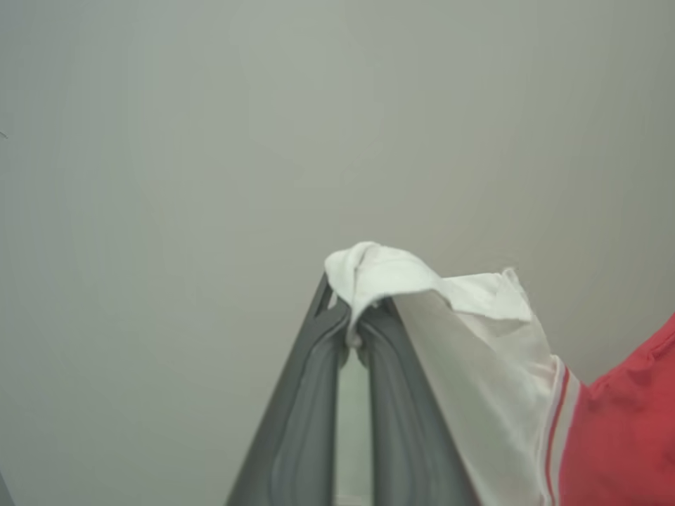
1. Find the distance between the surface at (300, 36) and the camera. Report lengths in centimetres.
33.4 centimetres
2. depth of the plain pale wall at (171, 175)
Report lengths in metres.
0.352 metres
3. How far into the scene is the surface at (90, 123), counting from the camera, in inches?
13.6 inches
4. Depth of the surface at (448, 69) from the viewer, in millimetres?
337 millimetres
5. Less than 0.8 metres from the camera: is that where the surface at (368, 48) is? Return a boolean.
True
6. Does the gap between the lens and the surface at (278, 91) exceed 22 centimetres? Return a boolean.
True
